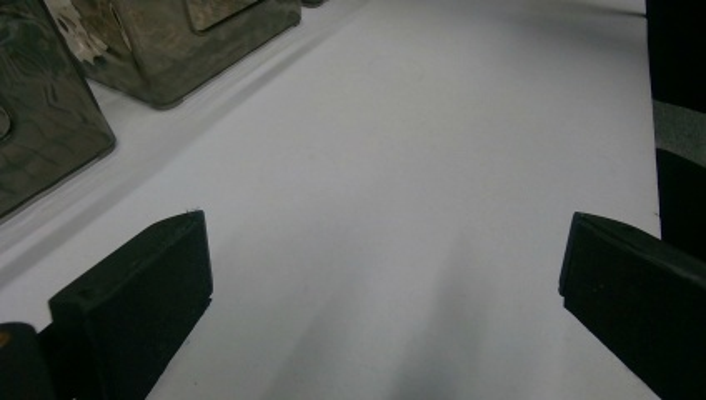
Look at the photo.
[request] Depth estimate for the spot at (x=15, y=109), please. (in cm)
[reply] 14.4
[request] Depth estimate for the spot at (x=159, y=109), please. (in cm)
[reply] 21.1
[request] Depth estimate for the spot at (x=380, y=75), please. (in cm)
[reply] 25.2
